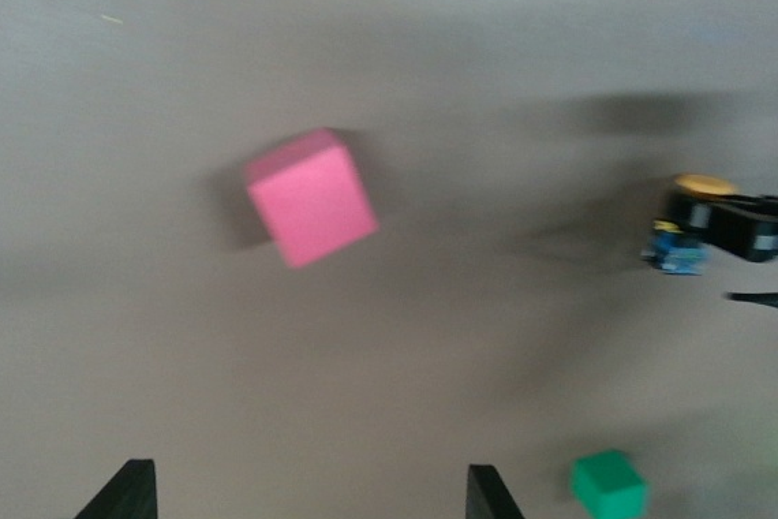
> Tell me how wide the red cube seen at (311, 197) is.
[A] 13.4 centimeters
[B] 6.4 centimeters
B
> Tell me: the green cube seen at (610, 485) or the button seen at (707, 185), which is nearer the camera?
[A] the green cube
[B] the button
B
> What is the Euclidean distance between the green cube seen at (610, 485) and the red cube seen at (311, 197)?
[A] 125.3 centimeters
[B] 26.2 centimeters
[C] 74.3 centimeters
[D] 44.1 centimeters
D
